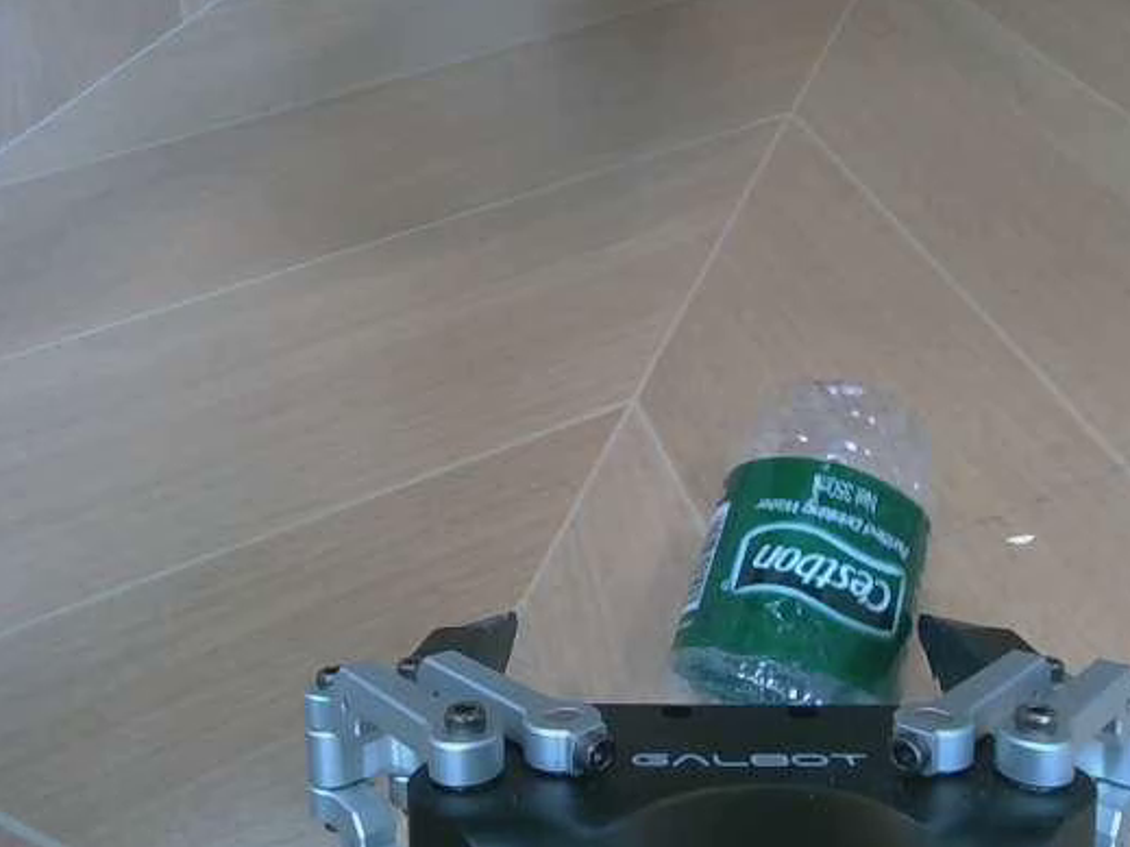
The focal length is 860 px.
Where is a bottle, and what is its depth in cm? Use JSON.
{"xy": [802, 597], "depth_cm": 19.9}
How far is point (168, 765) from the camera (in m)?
0.247
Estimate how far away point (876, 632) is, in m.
0.200
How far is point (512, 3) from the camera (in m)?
0.523
